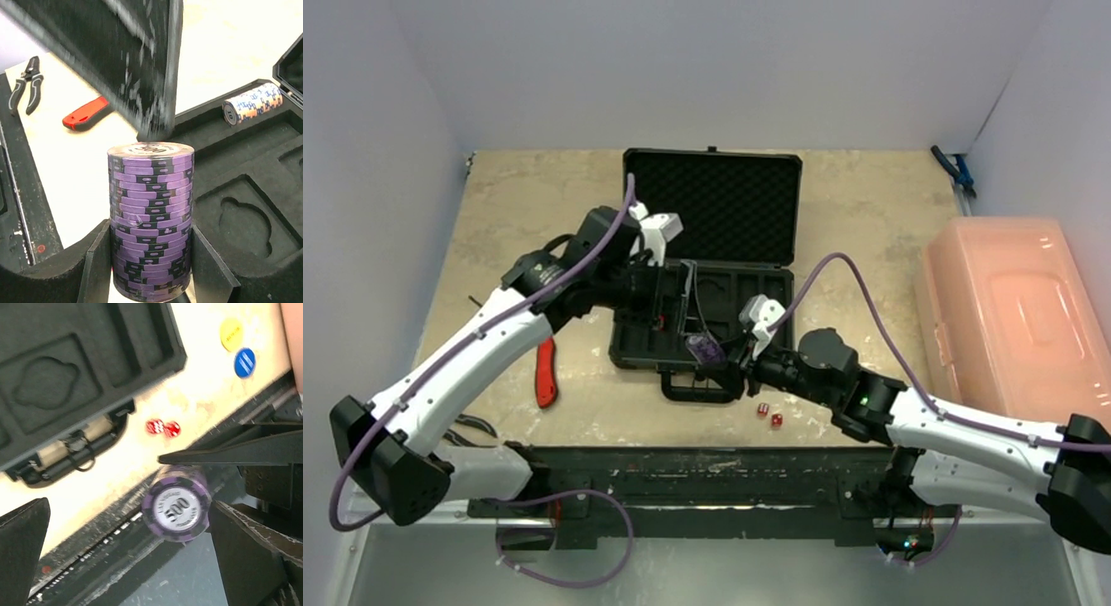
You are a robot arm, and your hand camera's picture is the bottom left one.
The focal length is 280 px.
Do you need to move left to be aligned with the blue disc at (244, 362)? nope
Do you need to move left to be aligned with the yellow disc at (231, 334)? nope
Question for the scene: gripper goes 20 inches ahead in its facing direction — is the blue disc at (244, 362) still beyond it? nope
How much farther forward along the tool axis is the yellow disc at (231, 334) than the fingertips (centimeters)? Close to 35.7 centimeters.
